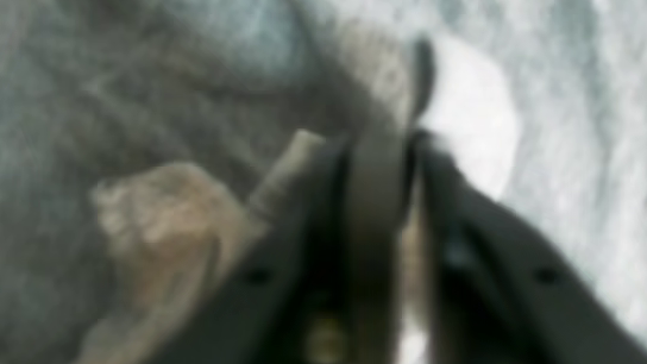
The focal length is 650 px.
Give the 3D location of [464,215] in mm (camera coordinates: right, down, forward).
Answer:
(21, 5, 94)

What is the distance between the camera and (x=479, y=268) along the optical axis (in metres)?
0.086

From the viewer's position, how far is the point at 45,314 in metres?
0.200

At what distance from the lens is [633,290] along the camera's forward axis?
15.1cm

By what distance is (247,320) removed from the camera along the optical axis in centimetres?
7.7

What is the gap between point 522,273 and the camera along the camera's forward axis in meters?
0.080

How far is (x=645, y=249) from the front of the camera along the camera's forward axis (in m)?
0.151

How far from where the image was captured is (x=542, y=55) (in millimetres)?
159

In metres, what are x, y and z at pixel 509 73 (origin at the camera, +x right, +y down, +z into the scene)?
(0.047, -0.027, 0.161)

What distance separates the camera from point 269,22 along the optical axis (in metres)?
0.180

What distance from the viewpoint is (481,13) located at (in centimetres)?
16.2
